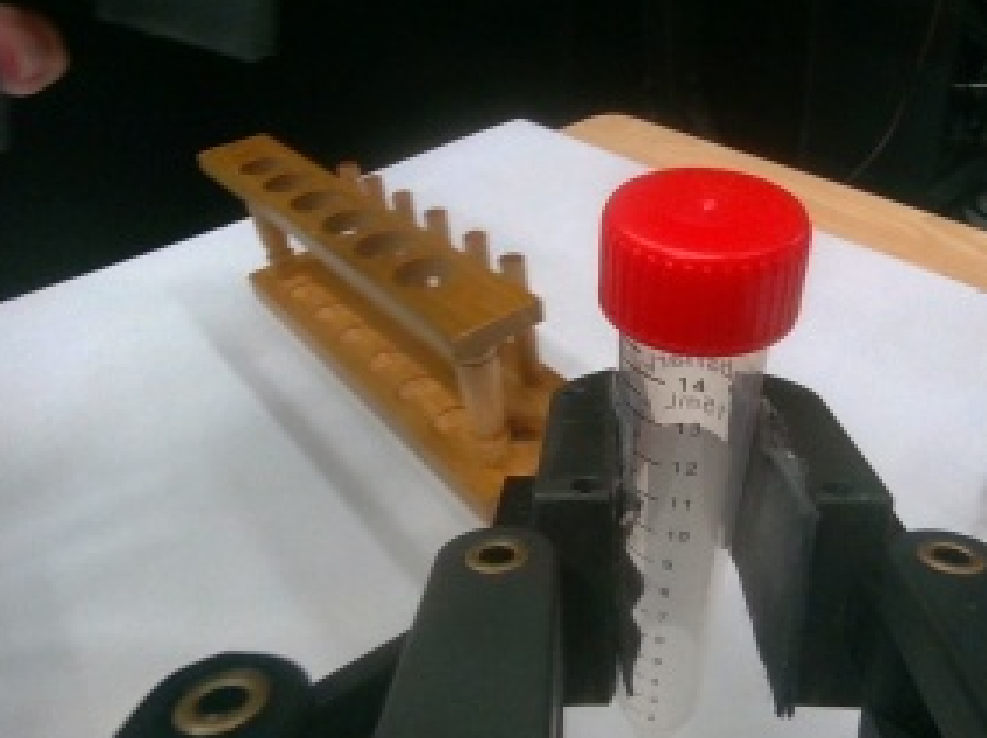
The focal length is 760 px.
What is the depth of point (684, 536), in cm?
8.6
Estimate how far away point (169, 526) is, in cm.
29.9
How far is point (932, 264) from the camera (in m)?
0.446
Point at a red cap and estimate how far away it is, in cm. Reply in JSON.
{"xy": [701, 257], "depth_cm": 5.6}
